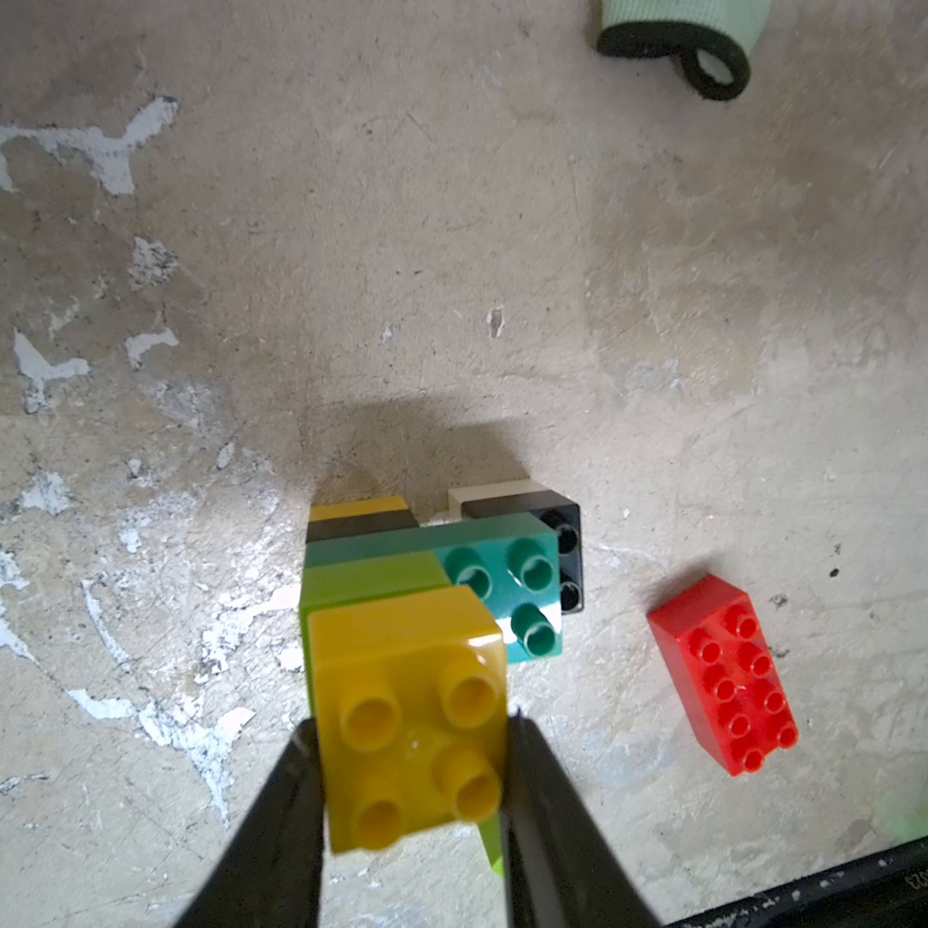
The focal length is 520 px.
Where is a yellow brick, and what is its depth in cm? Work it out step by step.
Location: (408, 655)
Edges: (319, 728), (506, 707)
Size in pixels = √((506 − 319)² + (728 − 707)²) = 188 px
Real size ≈ 3.0 cm
Distance from the camera = focal length × real size ÷ size in pixels = 520 × 3.0 ÷ 188 = 8.3 cm
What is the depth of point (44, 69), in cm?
14.8
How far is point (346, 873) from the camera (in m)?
0.198
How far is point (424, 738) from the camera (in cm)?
8.3
